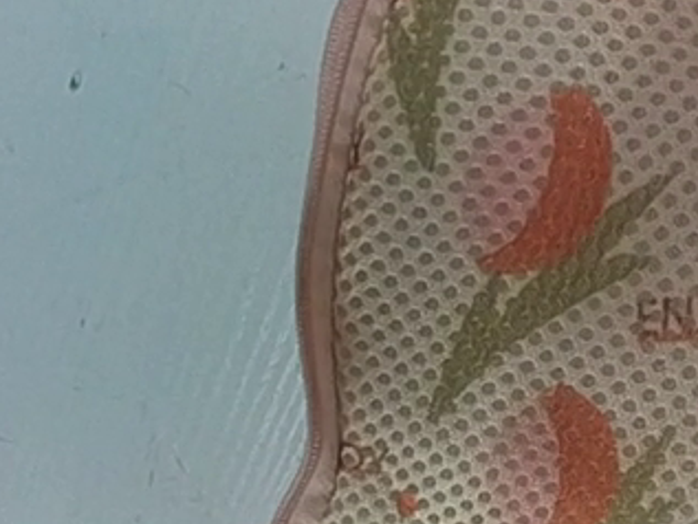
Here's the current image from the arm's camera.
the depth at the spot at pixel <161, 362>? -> 186 millimetres
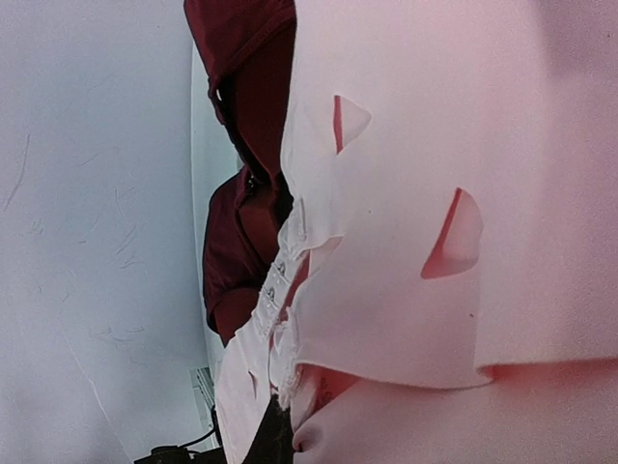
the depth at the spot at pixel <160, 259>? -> 487 millimetres
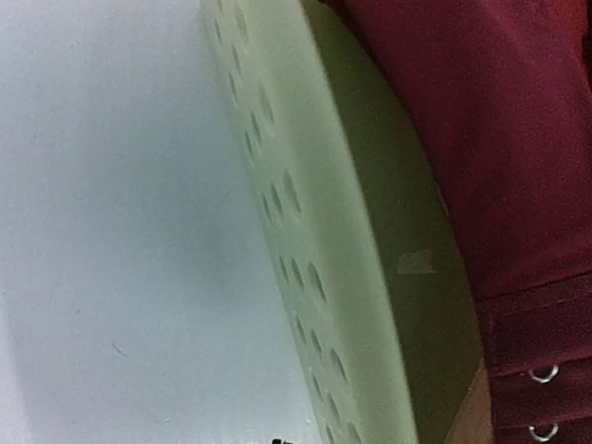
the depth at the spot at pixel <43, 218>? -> 103 millimetres
